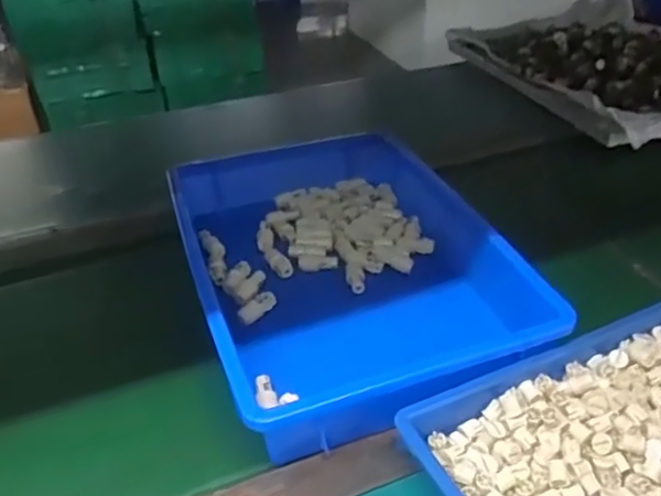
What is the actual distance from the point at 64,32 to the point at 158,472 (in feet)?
5.969

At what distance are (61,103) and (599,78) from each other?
5.855 ft

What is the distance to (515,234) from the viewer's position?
1.124 meters

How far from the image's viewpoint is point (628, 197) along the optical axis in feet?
2.987

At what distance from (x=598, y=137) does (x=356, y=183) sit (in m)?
0.374

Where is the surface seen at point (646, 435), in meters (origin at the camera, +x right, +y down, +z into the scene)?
(0.247, 0.147, 0.486)

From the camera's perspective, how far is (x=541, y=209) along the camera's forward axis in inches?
41.43

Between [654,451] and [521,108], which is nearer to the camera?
[654,451]

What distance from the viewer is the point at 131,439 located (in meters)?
0.663

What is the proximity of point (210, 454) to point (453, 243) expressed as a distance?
0.336 m

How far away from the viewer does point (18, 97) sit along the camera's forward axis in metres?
2.070

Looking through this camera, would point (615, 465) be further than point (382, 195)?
No

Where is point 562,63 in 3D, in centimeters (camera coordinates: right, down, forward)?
(39.7, -31.3, 110.3)

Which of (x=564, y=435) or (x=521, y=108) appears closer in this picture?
(x=564, y=435)

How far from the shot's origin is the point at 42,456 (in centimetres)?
63.3

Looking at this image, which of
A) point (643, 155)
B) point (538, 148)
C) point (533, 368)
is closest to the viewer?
point (533, 368)

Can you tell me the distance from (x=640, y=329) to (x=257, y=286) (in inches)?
15.03

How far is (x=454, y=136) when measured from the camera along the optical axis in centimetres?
125.3

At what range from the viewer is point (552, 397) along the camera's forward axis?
51.8cm

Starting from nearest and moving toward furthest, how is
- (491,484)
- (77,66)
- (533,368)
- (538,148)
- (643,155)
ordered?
(491,484) → (533,368) → (643,155) → (538,148) → (77,66)

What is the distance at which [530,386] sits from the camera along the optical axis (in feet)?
1.709

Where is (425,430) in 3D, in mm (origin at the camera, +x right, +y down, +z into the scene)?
(77, 146, 504)

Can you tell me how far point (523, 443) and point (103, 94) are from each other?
2.082 m
